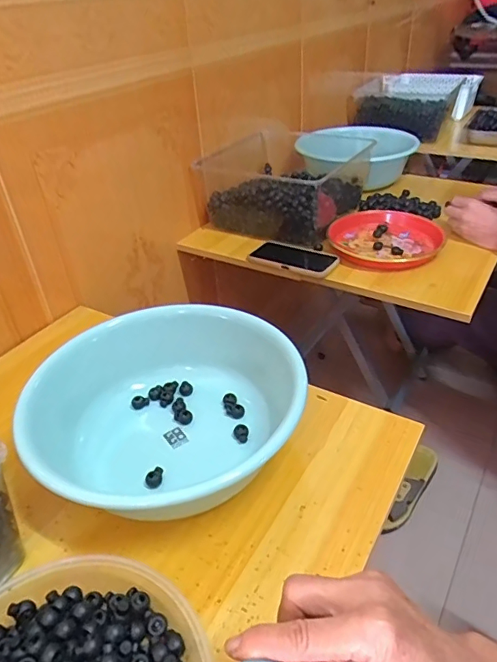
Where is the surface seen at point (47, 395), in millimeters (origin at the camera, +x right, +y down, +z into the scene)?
(-206, 66, 497)

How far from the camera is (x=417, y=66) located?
169.0 centimetres

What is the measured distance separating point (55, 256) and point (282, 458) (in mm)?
498

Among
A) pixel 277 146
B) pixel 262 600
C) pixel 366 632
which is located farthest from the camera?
pixel 277 146

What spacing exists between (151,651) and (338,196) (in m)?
0.820

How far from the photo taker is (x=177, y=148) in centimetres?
93.6

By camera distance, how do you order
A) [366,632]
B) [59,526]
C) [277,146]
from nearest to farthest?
[366,632] → [59,526] → [277,146]

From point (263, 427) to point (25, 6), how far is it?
0.610 meters

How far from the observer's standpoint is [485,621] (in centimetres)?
82.8

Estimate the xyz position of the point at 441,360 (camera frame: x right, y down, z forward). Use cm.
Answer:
(52.0, 8.0, 130.8)

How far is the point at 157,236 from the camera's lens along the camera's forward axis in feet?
3.149

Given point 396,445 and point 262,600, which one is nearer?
point 262,600

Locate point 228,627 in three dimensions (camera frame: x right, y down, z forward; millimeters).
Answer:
(-17, 250, 408)

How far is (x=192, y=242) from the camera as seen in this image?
3.281 feet

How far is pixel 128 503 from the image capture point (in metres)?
0.408

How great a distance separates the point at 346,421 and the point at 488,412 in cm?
78.2

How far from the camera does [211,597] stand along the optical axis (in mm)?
429

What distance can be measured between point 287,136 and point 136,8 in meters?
0.418

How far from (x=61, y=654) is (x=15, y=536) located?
0.432ft

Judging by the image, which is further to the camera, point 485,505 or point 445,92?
point 445,92

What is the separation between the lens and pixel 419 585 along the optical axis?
0.878 meters

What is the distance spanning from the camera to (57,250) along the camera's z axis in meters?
0.782

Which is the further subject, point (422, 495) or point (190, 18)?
point (422, 495)
